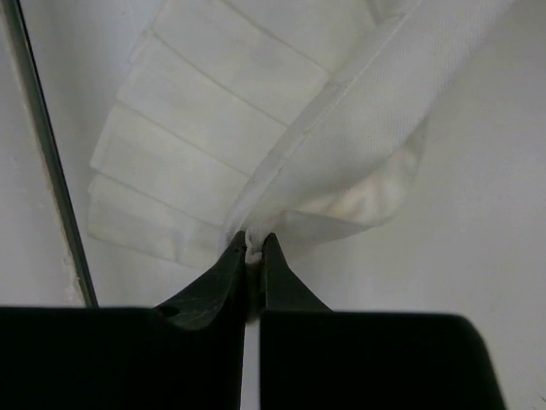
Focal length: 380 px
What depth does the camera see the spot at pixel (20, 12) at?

The camera sees the spot at pixel (20, 12) at a depth of 27.9 centimeters.

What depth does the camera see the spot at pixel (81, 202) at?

The camera sees the spot at pixel (81, 202) at a depth of 32.0 centimeters.

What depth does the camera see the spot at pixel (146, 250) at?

The camera sees the spot at pixel (146, 250) at a depth of 32.9 centimeters.

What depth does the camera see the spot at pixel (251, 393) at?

The camera sees the spot at pixel (251, 393) at a depth of 6.4 centimeters.

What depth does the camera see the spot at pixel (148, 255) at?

The camera sees the spot at pixel (148, 255) at a depth of 33.1 centimeters.

